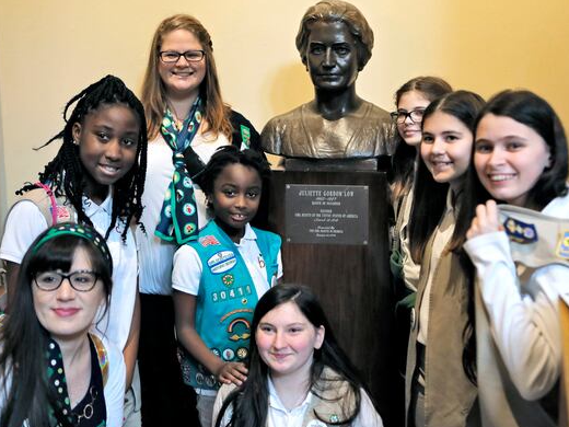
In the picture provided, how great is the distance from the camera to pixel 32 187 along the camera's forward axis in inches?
86.6

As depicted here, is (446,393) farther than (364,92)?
No

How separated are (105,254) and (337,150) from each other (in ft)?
4.78

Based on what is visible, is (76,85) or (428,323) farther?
(76,85)

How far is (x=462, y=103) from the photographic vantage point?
213 centimetres

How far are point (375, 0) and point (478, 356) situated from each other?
288 cm

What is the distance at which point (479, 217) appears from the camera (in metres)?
1.63

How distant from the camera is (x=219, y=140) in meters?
2.96

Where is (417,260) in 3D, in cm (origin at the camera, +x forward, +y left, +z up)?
(241, -50, -18)

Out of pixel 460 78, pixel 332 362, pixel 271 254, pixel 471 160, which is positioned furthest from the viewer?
pixel 460 78

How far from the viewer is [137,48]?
165 inches

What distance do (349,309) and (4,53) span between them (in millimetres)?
2978

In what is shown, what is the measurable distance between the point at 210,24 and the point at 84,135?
6.91 feet

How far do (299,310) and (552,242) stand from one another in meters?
0.88

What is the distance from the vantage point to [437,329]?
195 cm

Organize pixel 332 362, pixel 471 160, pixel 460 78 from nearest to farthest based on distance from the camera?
pixel 471 160
pixel 332 362
pixel 460 78

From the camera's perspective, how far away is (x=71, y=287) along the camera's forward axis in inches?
72.5

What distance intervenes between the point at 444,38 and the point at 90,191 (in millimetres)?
2568

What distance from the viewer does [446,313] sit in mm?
1919

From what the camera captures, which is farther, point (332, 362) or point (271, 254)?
point (271, 254)

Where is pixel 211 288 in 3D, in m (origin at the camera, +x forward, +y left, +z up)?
(2.52, 0.29, -0.30)

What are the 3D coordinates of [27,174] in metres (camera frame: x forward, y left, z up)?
(4.39, 1.75, 0.27)

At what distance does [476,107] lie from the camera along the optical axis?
2147 millimetres
